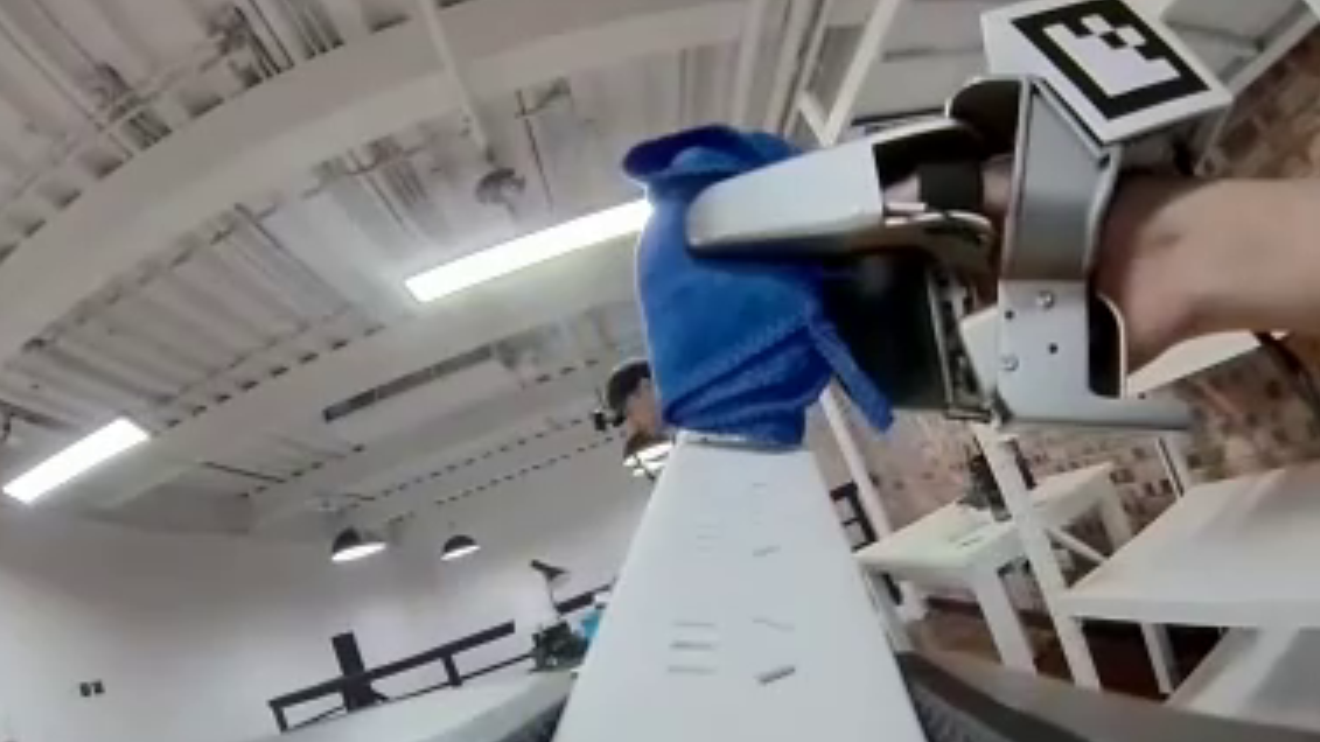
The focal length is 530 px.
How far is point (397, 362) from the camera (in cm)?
290.6
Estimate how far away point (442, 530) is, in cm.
435.3
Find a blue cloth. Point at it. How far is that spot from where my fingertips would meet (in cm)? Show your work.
Where the fingertips would meet: at (748, 661), depth: about 11.0 cm
Blue cloth: at (747, 348), depth: about 17.5 cm
Forward = object depth - fingertip depth = 17.5 - 11.0 = 6.5 cm
Right of the fingertips: about 0.4 cm
Down from the fingertips: about -7.7 cm
Total distance = sqrt(forward^2 + right^2 + down^2) = sqrt(6.5^2 + 0.4^2 + (-7.7)^2) = 10.1 cm
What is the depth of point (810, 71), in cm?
200.2
